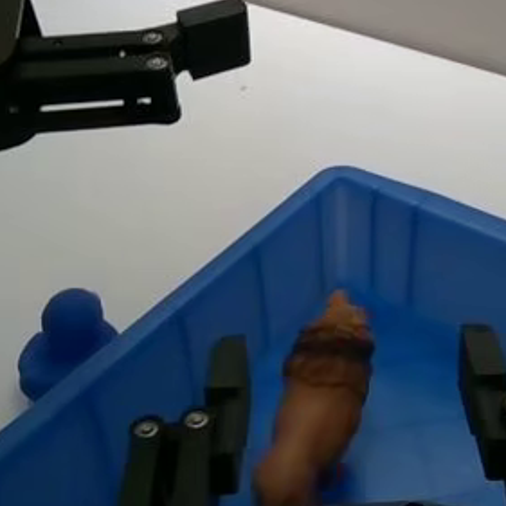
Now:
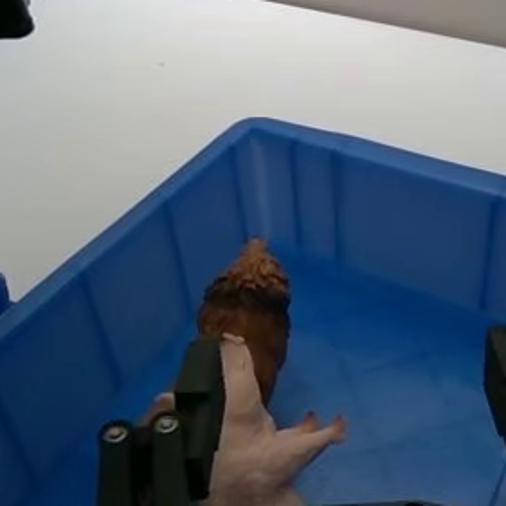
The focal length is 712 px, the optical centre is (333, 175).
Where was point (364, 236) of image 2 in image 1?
[436, 288]
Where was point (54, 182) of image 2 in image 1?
[139, 203]
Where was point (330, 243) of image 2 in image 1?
[401, 291]
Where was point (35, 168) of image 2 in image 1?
[120, 186]
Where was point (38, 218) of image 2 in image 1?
[123, 238]
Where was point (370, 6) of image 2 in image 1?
[444, 45]
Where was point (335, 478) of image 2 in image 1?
out of view
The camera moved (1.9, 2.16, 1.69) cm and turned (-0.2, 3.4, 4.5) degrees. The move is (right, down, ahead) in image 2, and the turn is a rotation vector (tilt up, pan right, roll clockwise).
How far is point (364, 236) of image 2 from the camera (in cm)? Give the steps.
In image 1: (436, 288)
Lens distortion: small
Corrected for the turn = (436, 288) rotated by (0.2, -3.4, -4.5) degrees = (402, 278)
Shift in y = 278 − 236 = 42 px
Pixels from centre = 278 − 175 = 103 px
Depth = (focal length × move down − pixels from centre × move ahead) ÷ shift = (712 × 2.16 − 103 × 1.69) ÷ 42 = (1537.92 − 174.07) ÷ 42 = 1363.85 ÷ 42 = 32.5 cm
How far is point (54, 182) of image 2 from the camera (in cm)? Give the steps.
In image 1: (139, 203)
Lens distortion: small
Corrected for the turn = (139, 203) rotated by (0.2, -3.4, -4.5) degrees = (96, 218)
Shift in x = 96 − 54 = 42 px
Pixels from centre = 96 − 333 = -237 px
Depth = (focal length × move right − pixels from centre × move ahead) ÷ shift = (712 × 1.9 − (-237) × 1.69) ÷ 42 = (1352.8 − (-400.53)) ÷ 42 = 1753.33 ÷ 42 = 41.7 cm
